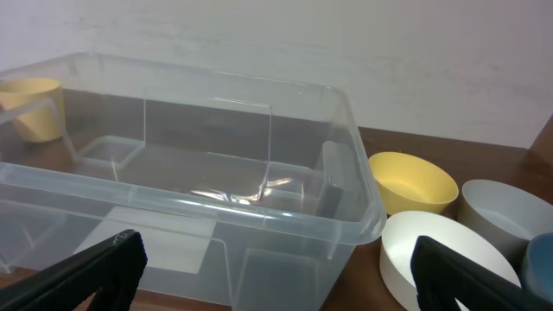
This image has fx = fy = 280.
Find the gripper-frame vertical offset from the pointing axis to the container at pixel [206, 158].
Down by 111 mm.
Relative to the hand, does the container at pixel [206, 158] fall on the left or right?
Left.
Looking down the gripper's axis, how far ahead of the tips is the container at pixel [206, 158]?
312 mm.
